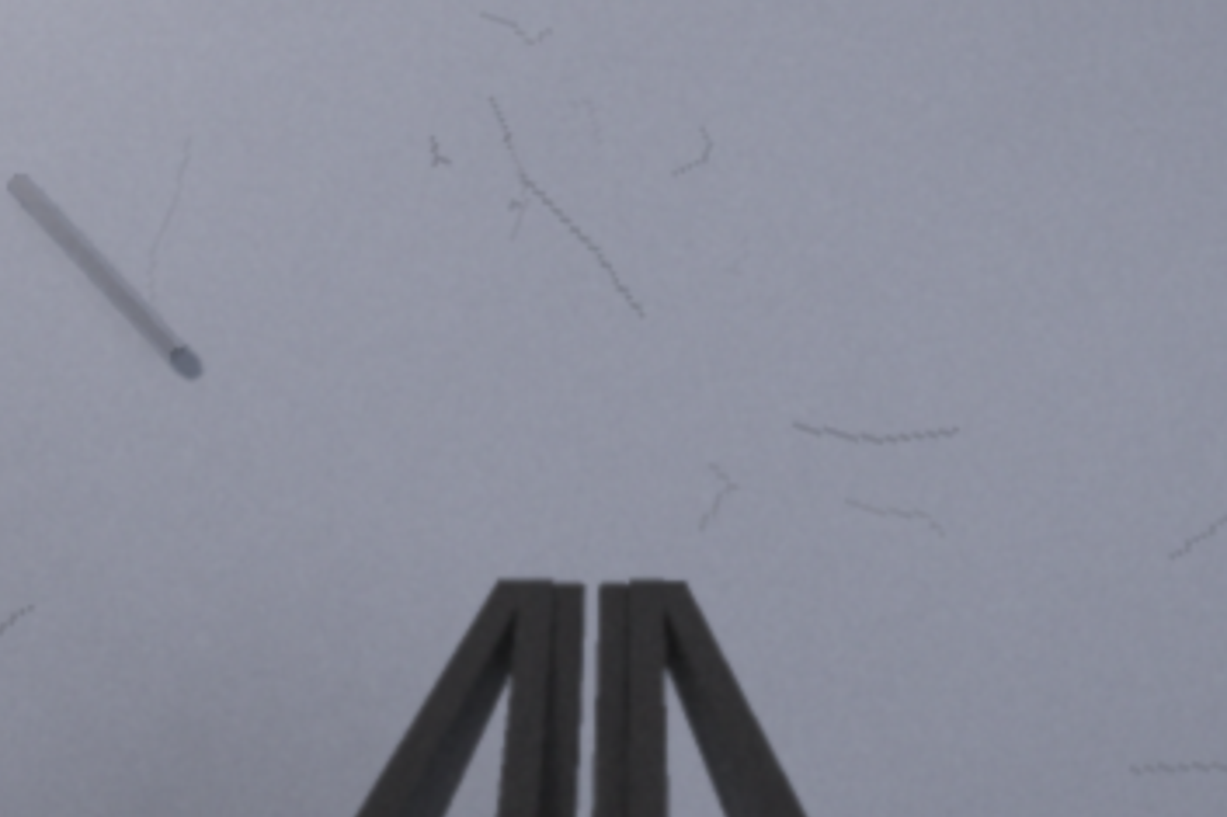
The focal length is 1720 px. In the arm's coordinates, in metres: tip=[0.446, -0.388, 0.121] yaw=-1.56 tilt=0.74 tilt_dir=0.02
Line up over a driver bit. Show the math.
Driver bit: pixel (95, 265)
Going straight down, the gripper lands at: (613, 637)
Error right in the picture ≈ -0.066 m
Error up in the picture ≈ 0.045 m
Picture right, in the arm's axes = (cos(yaw), sin(yaw)) = (cos(-1.56), sin(-1.56)) = (0.011, -1.000)
Picture up, in the arm's axes = (-sin(yaw), cos(yaw)) = (1.000, 0.011)
Move = error right × picture right + error up × picture up = -0.066 × (0.011, -1.000) + 0.045 × (1.000, 0.011) = (0.044, 0.066) m
Target = tip + move = (0.446, -0.388) + (0.044, 0.066) = (0.490, -0.322) m
Length of the move = √(0.044² + 0.066²) = 0.079 m
Already lined up (within 0.02 m)? 0.079 ≥ 0.02, so no
